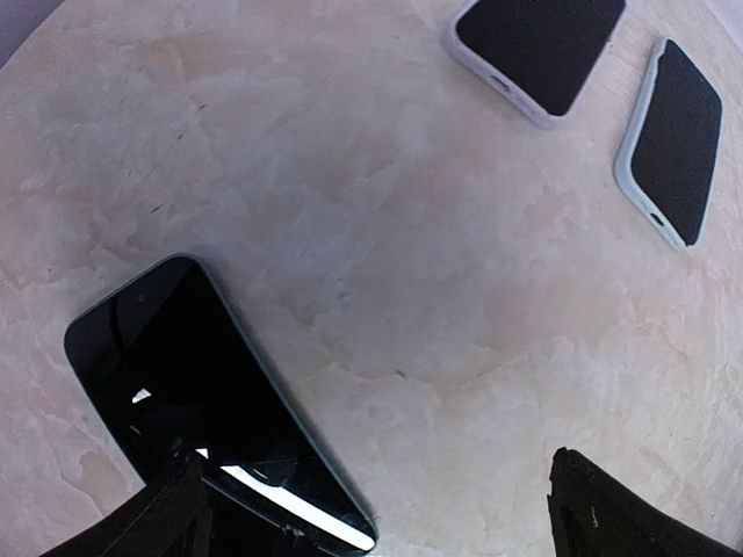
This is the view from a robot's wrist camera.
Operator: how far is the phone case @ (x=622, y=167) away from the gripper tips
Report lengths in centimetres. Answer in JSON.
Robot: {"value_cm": 19.4}
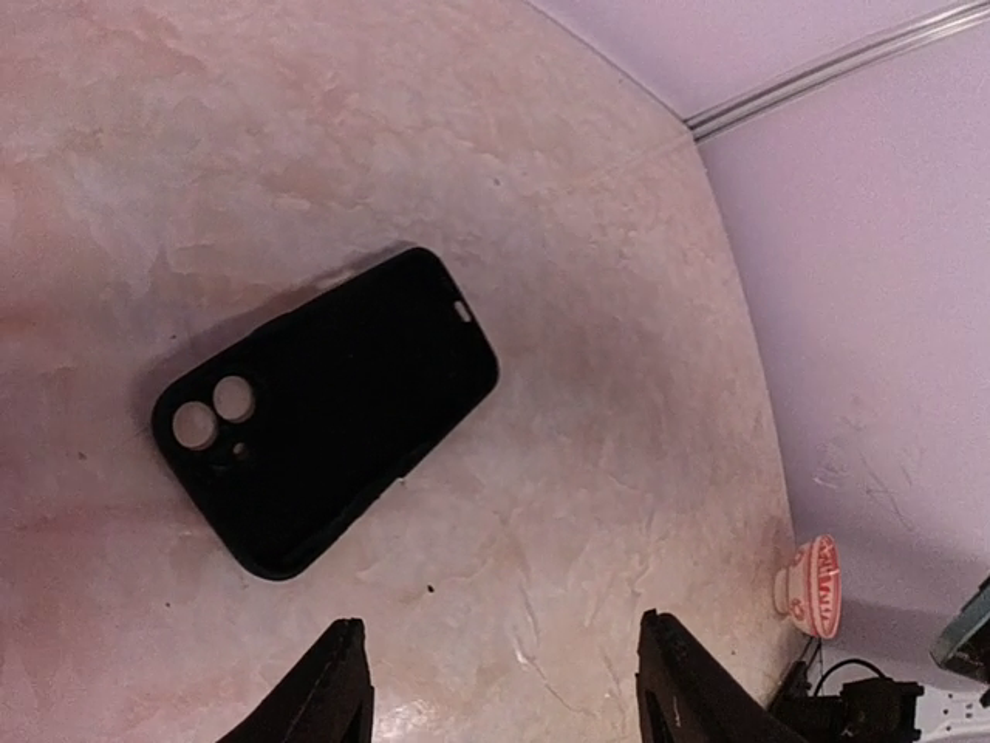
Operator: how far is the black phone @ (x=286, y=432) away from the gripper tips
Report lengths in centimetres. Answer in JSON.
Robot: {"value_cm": 12.2}
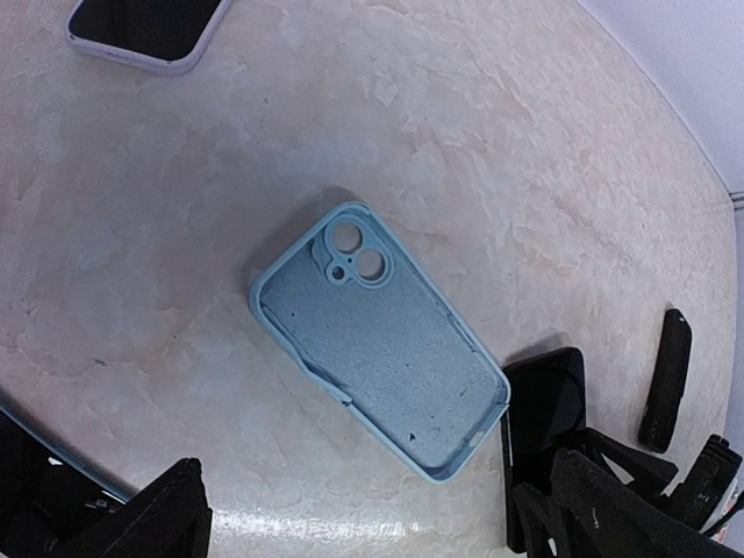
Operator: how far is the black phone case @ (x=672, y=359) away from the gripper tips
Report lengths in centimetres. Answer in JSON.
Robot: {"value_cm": 41.2}
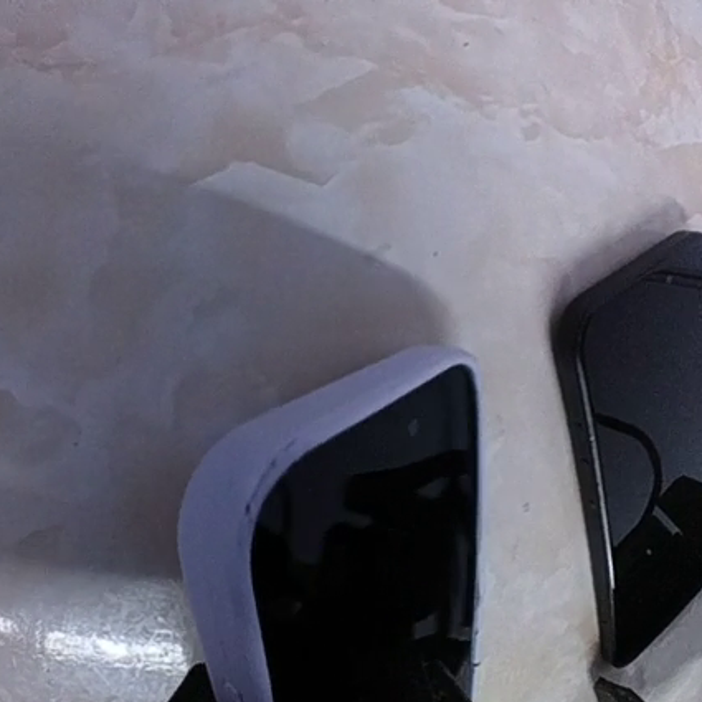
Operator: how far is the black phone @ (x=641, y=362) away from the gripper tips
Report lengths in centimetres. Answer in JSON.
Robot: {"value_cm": 11.6}
